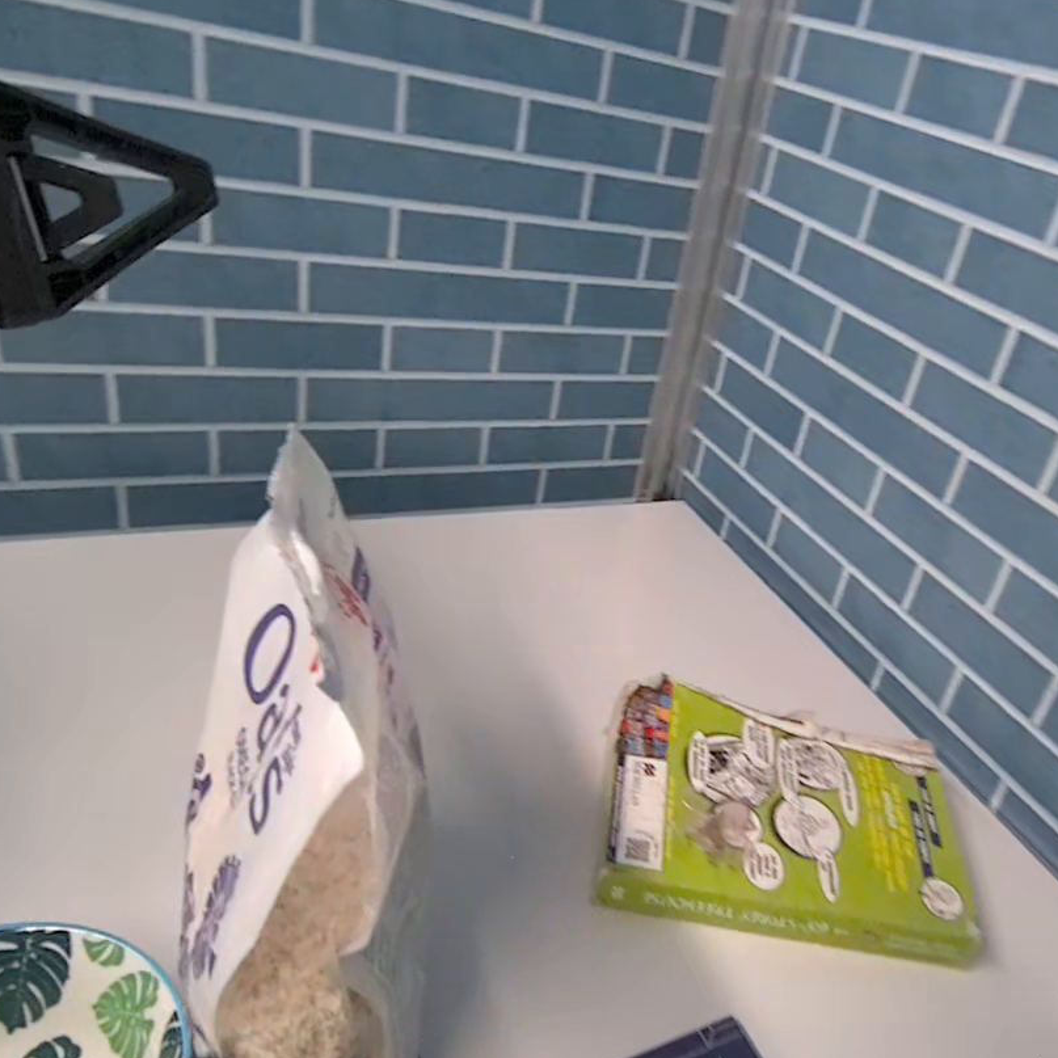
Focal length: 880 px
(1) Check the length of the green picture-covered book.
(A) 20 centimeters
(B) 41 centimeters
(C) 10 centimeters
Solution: (A)
